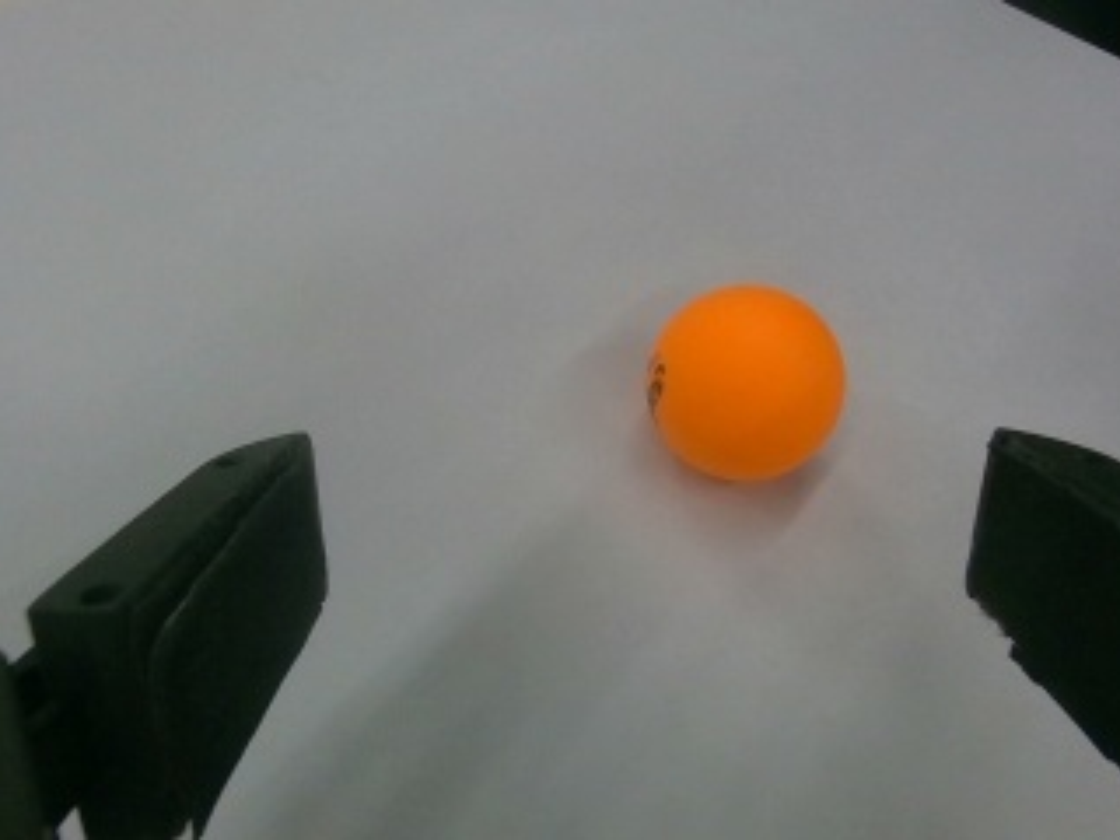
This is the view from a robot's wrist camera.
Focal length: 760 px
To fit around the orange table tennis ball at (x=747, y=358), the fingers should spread 4 centimetres.
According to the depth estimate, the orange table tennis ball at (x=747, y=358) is 14 centimetres from the camera.
